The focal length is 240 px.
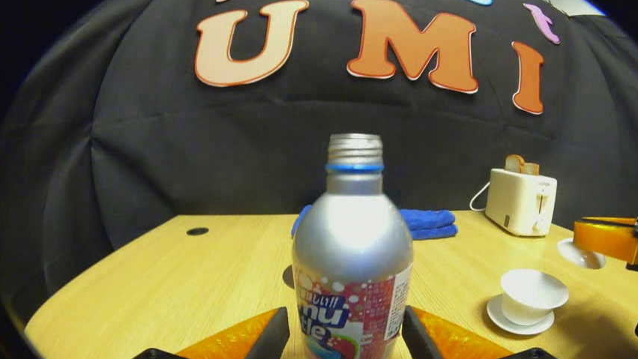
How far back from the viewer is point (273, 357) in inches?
3.68

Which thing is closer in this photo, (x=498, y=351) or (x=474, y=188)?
(x=498, y=351)

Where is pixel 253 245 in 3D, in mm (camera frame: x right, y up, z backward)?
(-115, -125, -386)

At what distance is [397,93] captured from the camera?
1.685 ft

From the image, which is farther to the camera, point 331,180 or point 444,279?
point 444,279

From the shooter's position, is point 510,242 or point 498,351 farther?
point 510,242

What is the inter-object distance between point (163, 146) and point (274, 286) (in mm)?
455

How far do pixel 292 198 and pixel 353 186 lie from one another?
1.510 ft

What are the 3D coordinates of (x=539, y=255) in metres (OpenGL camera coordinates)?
(0.417, -0.146, -0.288)

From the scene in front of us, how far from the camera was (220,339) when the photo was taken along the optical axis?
0.090 metres

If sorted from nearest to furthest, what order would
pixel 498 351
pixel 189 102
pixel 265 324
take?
pixel 498 351, pixel 265 324, pixel 189 102

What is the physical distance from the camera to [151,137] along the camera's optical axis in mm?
474

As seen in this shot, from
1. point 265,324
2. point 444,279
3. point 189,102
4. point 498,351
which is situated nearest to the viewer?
point 498,351

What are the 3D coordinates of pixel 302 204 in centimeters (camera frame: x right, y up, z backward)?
(-3.9, -6.6, -56.2)

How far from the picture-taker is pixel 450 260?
1.022ft

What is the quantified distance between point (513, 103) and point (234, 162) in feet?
2.462

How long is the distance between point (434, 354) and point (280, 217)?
0.490 metres

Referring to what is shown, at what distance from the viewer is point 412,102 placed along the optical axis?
51.4 centimetres

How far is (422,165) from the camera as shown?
535mm

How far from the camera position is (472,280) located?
0.805 ft

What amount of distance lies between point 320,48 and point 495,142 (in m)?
0.516

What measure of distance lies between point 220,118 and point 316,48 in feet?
0.923

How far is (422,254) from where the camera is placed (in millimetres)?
344
